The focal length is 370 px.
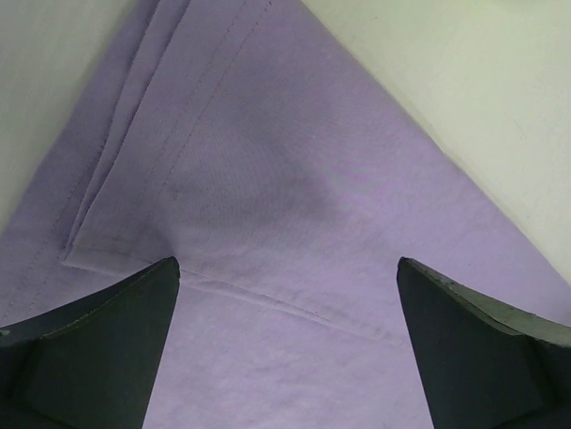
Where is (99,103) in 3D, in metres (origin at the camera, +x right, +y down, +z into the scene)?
(-0.062, -0.037, 0.124)

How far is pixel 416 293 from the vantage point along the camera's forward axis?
12.6cm

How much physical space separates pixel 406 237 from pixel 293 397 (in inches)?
4.65

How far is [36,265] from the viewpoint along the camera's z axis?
0.134 m

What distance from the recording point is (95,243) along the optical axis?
0.460 feet

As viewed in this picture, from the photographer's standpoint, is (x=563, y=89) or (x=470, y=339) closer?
(x=470, y=339)

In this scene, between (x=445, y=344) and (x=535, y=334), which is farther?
(x=445, y=344)

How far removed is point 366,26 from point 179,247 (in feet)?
0.390

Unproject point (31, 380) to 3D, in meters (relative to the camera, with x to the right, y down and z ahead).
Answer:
(-0.046, 0.030, 0.066)

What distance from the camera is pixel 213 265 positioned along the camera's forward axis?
0.164 meters

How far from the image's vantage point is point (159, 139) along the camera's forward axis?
13.5 cm

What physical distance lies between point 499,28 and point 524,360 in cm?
17.5

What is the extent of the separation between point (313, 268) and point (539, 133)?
16.6 cm

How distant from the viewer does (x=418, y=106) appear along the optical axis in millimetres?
177

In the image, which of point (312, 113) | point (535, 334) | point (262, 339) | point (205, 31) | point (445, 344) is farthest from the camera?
point (262, 339)

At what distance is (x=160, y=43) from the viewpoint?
124 mm

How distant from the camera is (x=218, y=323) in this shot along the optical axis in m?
0.177

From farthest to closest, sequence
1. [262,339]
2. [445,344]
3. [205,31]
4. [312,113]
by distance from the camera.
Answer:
[262,339] → [312,113] → [205,31] → [445,344]

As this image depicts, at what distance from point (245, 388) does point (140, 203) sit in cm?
12.1

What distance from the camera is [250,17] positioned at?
13.2cm

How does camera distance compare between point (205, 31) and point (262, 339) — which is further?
point (262, 339)

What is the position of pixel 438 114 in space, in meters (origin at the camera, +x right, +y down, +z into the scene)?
(0.077, -0.050, 0.184)

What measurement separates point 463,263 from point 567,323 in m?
0.212
